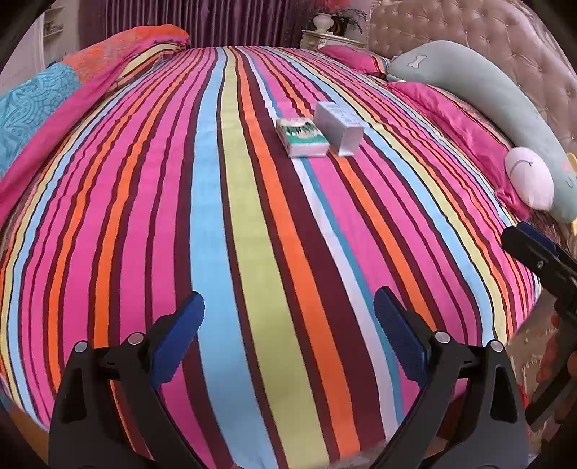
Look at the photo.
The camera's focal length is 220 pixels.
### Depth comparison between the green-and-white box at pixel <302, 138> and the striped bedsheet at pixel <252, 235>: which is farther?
My answer is the green-and-white box.

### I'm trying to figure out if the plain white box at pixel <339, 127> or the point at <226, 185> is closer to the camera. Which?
The point at <226, 185>, it seems.

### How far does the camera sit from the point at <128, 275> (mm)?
144 millimetres or so.

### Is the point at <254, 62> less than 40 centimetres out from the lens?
no

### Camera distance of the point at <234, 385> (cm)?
11.7 centimetres, roughly.

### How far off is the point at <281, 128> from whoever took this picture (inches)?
About 10.2 inches from the camera.

